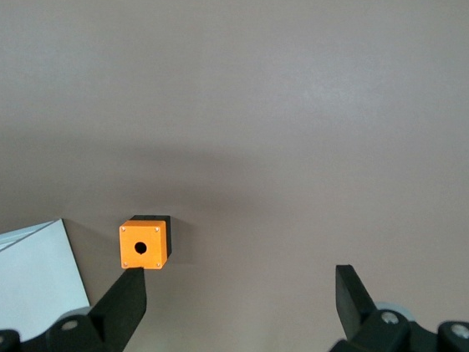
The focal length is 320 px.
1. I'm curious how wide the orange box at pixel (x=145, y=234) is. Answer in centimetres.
8.6
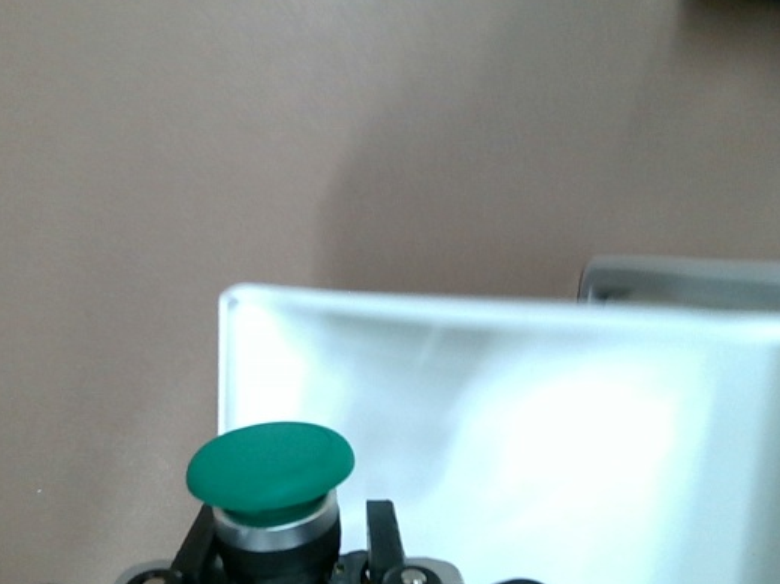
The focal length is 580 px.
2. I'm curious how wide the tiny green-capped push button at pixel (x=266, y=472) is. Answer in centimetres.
3.6
